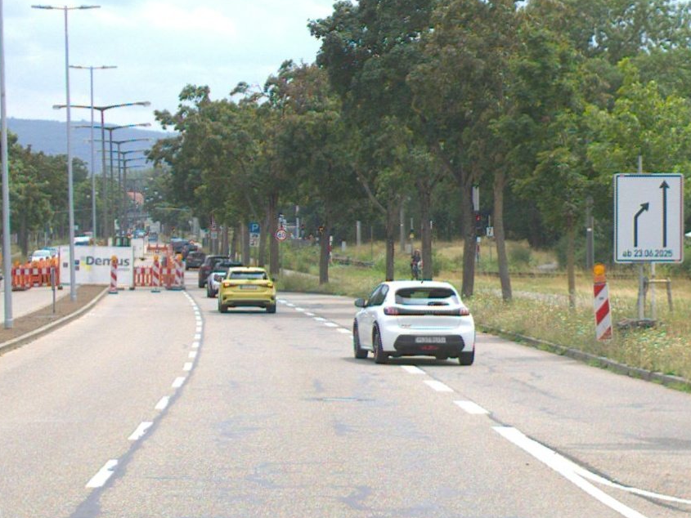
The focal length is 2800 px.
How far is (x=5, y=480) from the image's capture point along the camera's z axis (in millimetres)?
20964

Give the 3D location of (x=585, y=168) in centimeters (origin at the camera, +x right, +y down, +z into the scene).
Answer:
(550, -204, 6410)

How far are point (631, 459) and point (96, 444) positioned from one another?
4.83 meters

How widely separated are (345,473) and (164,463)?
5.72ft

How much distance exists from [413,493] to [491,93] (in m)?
58.5

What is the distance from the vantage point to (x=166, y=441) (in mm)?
25500

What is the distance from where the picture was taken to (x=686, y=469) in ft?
76.1

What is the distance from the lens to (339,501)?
19.3 metres

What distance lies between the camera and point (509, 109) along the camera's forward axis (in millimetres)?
74994

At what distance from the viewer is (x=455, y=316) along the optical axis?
4743 centimetres

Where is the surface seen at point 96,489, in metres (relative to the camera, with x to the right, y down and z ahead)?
(-1.79, 1.65, 20.14)

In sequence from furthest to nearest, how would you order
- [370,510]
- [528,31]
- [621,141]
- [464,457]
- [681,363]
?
[528,31] → [621,141] → [681,363] → [464,457] → [370,510]

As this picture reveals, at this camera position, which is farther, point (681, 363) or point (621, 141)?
point (621, 141)

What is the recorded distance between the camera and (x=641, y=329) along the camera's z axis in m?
50.5

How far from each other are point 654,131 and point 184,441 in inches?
1152

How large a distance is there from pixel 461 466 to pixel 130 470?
2.82m

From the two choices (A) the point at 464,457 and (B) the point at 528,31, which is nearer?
(A) the point at 464,457

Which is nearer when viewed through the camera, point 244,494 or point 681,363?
point 244,494

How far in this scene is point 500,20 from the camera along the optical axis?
250 ft

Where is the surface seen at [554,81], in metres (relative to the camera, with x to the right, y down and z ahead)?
(4.85, -4.11, 65.30)

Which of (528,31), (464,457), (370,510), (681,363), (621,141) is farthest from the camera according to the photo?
(528,31)

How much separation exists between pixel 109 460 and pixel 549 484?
4.05 metres

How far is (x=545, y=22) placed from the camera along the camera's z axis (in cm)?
7625
